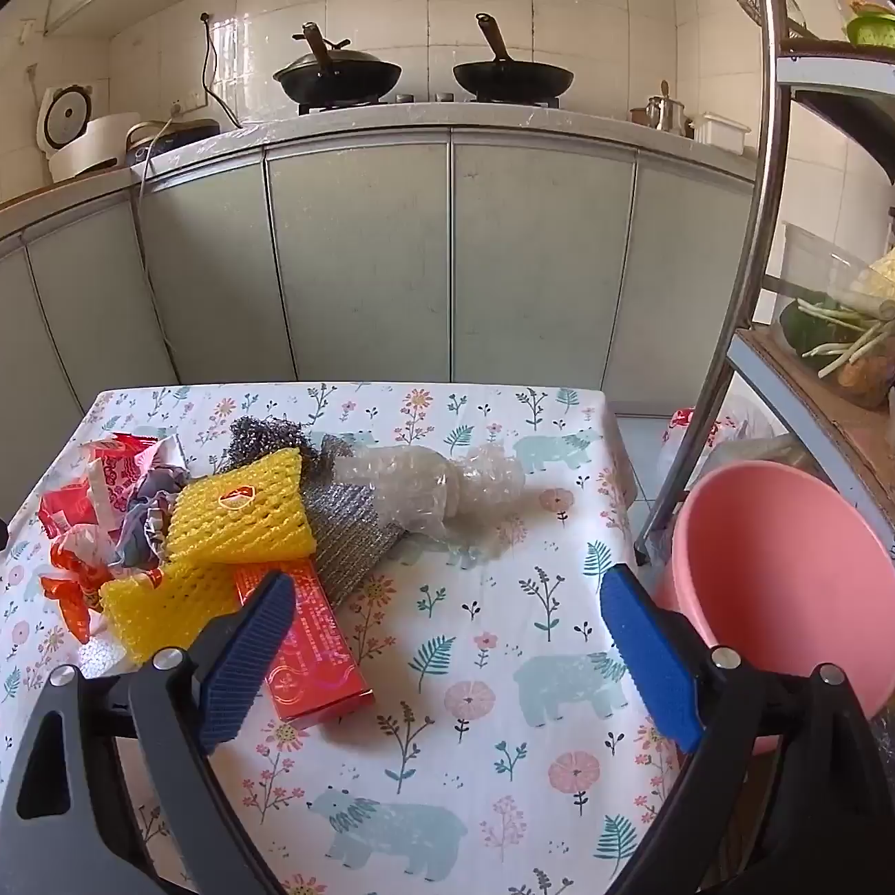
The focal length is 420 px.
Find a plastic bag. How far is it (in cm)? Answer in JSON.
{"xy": [420, 489], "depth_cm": 22.4}
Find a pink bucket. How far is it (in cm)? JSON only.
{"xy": [776, 570], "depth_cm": 29.9}
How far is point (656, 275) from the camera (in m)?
0.851
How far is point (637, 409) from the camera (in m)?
1.114
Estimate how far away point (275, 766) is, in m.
0.140
